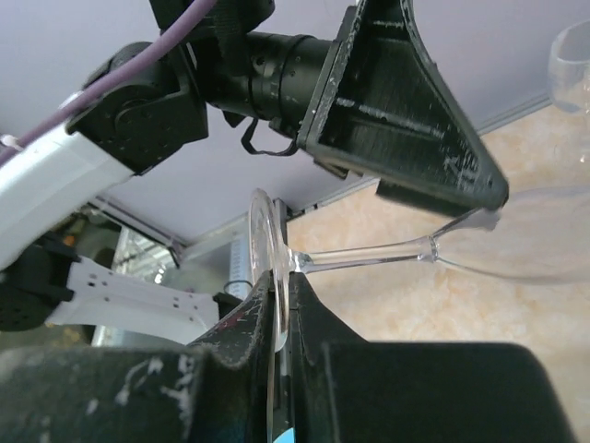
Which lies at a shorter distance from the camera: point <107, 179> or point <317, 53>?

point <317, 53>

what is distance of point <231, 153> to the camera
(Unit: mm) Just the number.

666

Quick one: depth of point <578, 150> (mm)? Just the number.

474

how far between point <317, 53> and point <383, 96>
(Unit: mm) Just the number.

65

